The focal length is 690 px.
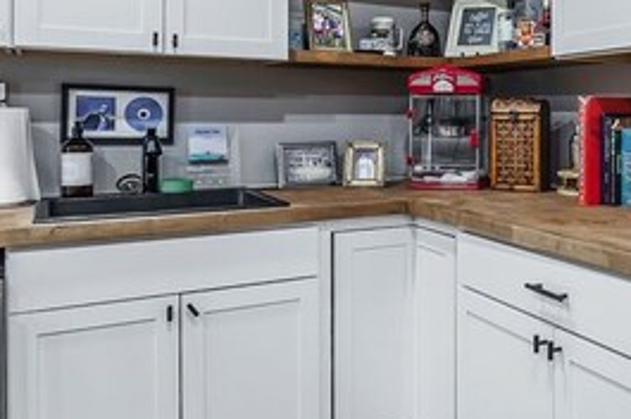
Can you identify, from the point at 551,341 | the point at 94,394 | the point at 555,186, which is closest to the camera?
the point at 551,341

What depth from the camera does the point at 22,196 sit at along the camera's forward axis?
249 centimetres

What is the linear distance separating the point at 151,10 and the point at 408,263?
1.17 metres

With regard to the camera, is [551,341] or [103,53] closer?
[551,341]

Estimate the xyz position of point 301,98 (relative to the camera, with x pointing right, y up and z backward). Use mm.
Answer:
(-45, 457, -2898)

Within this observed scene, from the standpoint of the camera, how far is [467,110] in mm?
2730

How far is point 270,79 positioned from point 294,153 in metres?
0.31

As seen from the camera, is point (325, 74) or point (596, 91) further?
point (325, 74)

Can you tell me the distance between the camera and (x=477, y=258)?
193 cm

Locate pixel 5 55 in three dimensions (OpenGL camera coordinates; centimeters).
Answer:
(-99, 53, -257)

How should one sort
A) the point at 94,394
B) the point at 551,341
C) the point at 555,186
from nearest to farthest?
1. the point at 551,341
2. the point at 94,394
3. the point at 555,186

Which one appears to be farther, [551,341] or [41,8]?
[41,8]

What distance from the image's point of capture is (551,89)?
8.71 feet

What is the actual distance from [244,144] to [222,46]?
482mm

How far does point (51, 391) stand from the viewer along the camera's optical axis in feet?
6.80

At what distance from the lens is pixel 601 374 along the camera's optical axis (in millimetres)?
1455

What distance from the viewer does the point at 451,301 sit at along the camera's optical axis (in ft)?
6.94

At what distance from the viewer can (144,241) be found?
2091mm

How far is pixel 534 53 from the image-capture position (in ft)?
7.40

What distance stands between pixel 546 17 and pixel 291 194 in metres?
1.13

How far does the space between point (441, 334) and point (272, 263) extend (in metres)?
0.56

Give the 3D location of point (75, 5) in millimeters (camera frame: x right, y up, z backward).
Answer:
(-713, 639, -2320)

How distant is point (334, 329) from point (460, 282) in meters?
0.46
